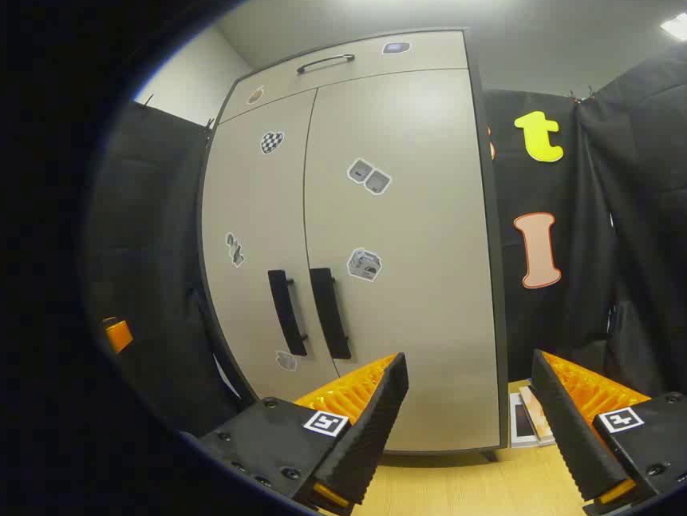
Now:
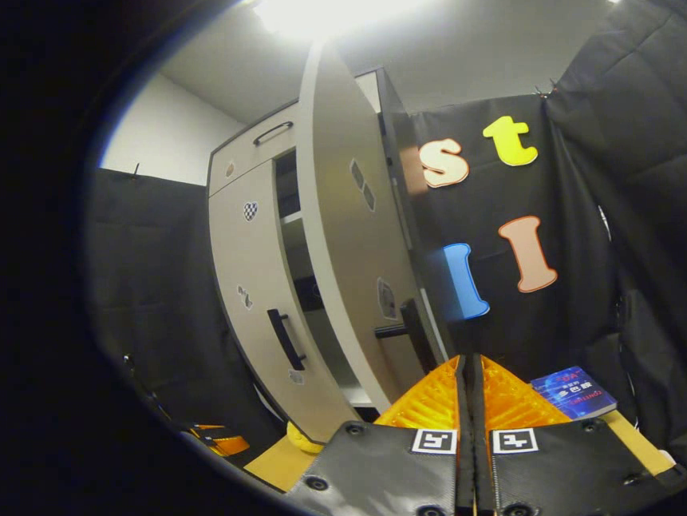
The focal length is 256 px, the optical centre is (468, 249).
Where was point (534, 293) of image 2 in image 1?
[537, 290]
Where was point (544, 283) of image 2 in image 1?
[548, 282]
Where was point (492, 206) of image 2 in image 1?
[510, 196]
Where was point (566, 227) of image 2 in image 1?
[575, 229]
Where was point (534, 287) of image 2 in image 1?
[539, 284]
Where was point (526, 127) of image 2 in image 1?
[556, 126]
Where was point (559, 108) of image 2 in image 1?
[593, 115]
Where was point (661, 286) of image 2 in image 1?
[659, 299]
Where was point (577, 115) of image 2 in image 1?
[611, 126]
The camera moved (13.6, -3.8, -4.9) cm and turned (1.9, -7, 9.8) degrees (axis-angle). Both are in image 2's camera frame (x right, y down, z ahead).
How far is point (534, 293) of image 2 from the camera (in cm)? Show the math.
Same point in image 1: (537, 290)
Lens distortion: too large to triangulate
Depth ≈ 92.0 cm
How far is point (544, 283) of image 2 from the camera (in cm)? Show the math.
Same point in image 1: (548, 282)
Lens distortion: too large to triangulate
Depth ≈ 92.1 cm
